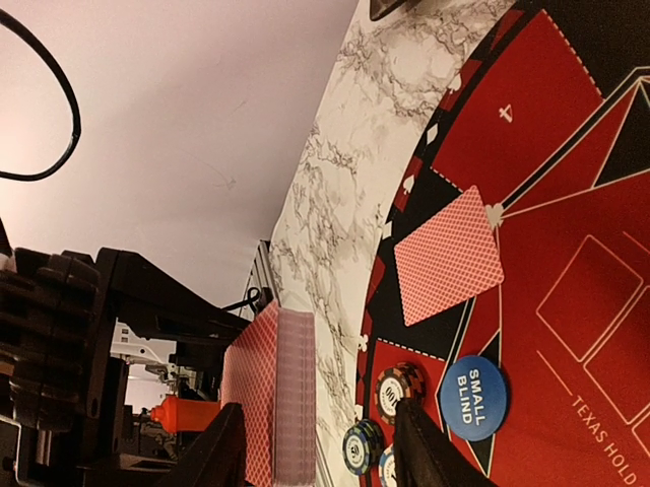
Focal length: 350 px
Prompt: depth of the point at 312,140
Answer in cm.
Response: 48.8 centimeters

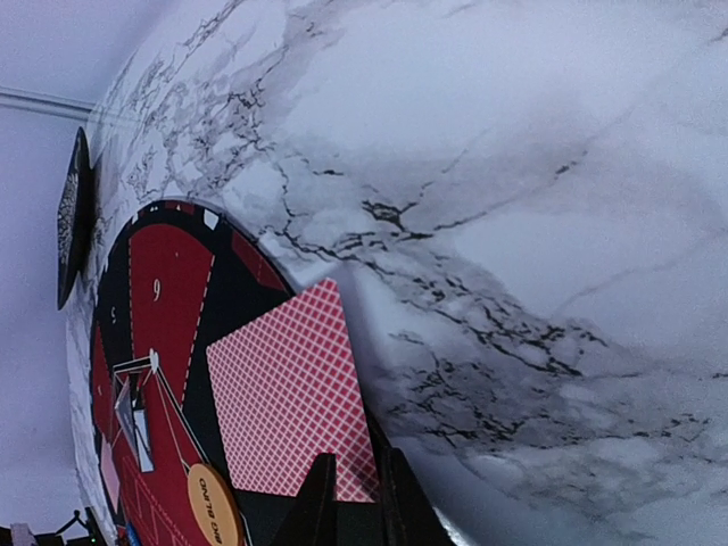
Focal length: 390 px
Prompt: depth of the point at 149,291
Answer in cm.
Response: 22.0 centimeters

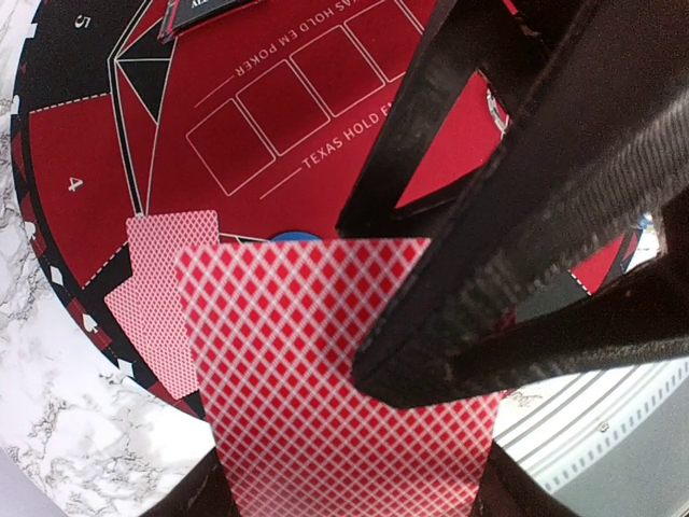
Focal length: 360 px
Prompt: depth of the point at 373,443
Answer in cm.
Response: 7.0 centimeters

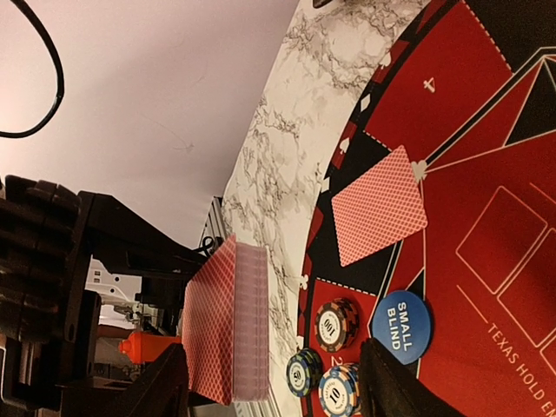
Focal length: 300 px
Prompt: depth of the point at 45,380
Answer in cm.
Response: 8.8 centimeters

